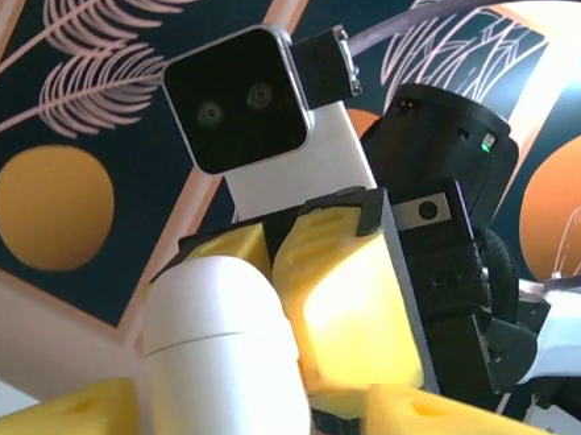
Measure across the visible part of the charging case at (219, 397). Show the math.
Physical size: about 2.5 cm
Edge pixels: (152, 409), (302, 384)
Size in pixels = sqrt((302 - 152)^2 + (409 - 384)^2) = 152 px
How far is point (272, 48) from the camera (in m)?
0.163
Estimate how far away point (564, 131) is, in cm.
68.7
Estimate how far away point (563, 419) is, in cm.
42.0
